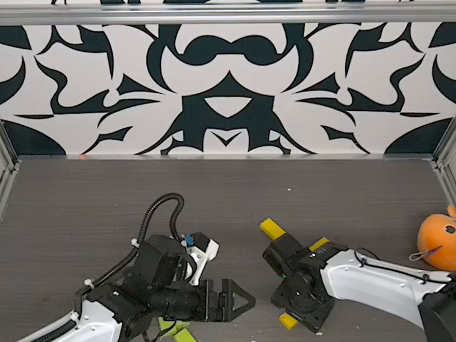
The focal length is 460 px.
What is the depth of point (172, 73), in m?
1.07
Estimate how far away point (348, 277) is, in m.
0.63
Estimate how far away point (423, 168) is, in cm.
123.1
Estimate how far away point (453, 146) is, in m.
1.21
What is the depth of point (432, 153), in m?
1.27
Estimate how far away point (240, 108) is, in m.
1.16
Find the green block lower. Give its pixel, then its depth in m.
(184, 339), 0.902 m
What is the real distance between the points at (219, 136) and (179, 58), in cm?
25.3
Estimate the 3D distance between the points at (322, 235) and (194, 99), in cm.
45.3
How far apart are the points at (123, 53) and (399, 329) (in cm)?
83.8
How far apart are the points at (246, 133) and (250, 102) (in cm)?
10.0
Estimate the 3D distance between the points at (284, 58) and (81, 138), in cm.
56.8
